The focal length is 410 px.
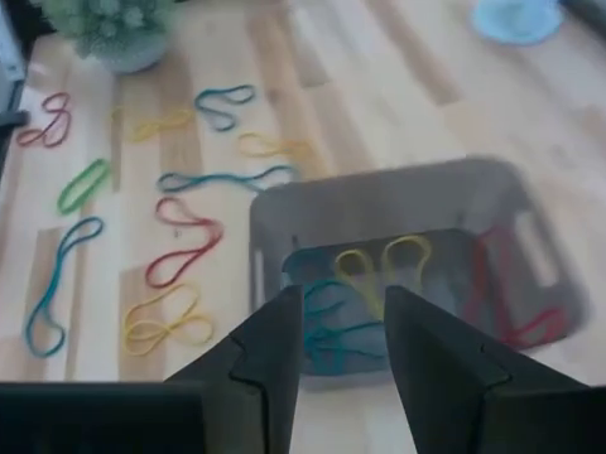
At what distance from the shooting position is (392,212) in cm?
33.7

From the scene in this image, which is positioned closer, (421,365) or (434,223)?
(421,365)

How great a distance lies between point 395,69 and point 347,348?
0.348 metres

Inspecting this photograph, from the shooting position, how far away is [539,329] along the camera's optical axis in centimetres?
26.4

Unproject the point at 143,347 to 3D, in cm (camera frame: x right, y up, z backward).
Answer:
(-13.1, -9.9, -33.5)

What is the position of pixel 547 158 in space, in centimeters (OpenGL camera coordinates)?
(23.8, 6.7, -39.5)

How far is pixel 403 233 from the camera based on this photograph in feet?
1.184

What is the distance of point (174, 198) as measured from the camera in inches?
16.55

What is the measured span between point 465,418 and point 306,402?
252mm

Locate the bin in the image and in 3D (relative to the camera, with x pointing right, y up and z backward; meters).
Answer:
[380,189], at (0.060, 0.029, -0.316)

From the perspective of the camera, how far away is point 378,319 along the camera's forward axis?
322 millimetres

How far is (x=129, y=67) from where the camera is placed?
20.87 inches

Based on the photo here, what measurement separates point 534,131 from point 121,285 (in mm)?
431

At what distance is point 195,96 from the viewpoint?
1.683ft

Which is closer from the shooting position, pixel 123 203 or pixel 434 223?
pixel 434 223

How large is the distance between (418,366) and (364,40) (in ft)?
1.753

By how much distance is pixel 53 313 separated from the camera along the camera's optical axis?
1.188 feet

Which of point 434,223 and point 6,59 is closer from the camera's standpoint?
point 434,223
